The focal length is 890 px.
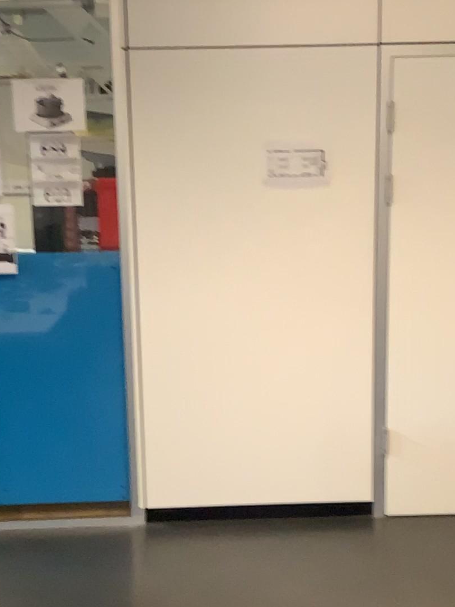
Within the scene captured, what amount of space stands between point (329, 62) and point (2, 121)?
1.41 metres

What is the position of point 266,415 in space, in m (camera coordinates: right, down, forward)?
(0.18, 0.51, 4.02)

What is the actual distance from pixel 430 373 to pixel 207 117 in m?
1.50

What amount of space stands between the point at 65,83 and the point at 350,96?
122 cm

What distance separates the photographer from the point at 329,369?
13.2 feet

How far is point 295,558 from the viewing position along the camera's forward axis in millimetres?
3615

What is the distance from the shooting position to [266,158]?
3.89 m

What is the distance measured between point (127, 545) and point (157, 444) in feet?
1.56

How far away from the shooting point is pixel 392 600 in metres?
3.21

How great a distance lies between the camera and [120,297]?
3991 mm

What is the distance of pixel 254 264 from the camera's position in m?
3.94

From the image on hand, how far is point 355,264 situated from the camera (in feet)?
13.0

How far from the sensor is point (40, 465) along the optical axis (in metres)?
4.03

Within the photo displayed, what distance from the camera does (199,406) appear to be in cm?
400

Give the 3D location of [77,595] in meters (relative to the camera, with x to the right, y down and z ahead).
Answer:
(-0.56, 1.10, 3.28)

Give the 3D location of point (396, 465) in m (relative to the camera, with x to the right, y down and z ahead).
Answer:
(0.78, 0.75, 4.08)
